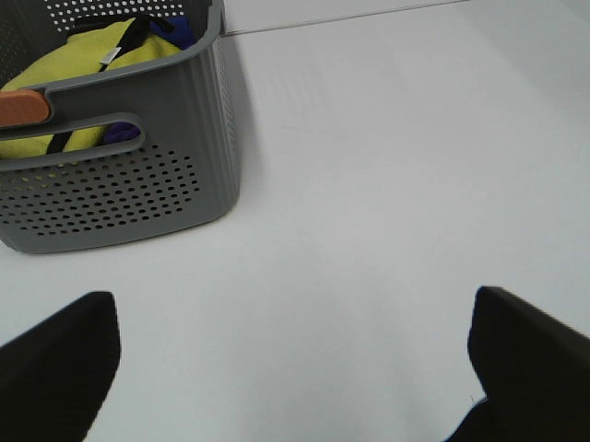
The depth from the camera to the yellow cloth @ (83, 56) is 0.484 m.
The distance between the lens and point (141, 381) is 0.358 m.
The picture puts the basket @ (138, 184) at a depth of 0.384 m.
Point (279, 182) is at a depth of 0.488 m.
